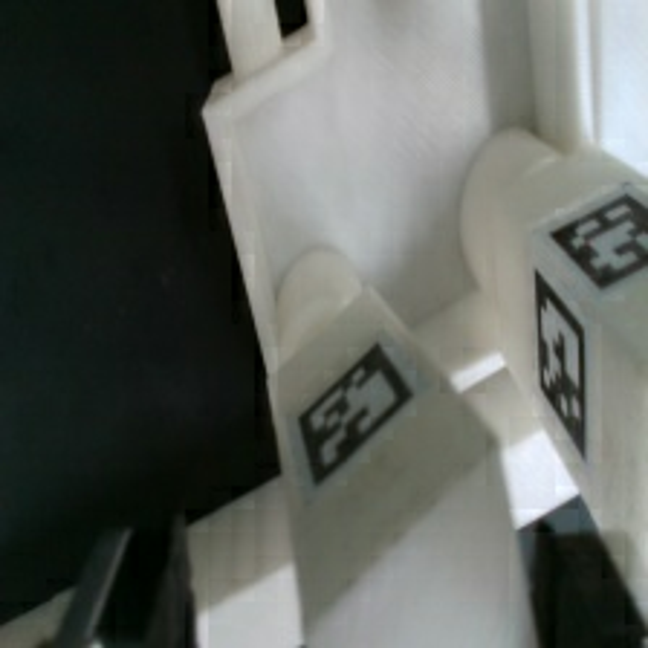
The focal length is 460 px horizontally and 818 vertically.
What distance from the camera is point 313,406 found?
10.5 cm

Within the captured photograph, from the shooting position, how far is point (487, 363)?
0.495 ft

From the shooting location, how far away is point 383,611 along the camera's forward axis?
77 mm

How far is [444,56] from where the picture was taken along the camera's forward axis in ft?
0.47

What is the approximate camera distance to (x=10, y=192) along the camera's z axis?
13.9cm

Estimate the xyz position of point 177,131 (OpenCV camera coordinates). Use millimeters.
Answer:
(-46, -32, 140)

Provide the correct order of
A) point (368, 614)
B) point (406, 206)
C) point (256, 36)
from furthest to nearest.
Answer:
1. point (406, 206)
2. point (256, 36)
3. point (368, 614)

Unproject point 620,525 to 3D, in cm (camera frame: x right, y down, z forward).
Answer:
(6.1, 2.4, 9.6)

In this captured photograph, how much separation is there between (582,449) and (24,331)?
164 mm

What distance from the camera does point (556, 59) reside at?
5.38 inches

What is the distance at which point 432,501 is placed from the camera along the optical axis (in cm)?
7.7

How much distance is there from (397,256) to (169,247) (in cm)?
7.6

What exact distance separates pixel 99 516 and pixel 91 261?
5.5 centimetres

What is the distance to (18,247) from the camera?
14.3 centimetres

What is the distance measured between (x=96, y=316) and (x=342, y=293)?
0.264ft

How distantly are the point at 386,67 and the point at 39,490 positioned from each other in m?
0.14

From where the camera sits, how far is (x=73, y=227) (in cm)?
14.3

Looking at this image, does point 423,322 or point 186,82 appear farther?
point 423,322

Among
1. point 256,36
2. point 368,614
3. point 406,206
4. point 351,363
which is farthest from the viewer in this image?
point 406,206

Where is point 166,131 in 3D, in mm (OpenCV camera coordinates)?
(-50, -32, 140)

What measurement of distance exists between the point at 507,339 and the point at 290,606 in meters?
0.08

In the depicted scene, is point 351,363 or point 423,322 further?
point 423,322

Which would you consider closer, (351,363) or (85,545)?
(351,363)
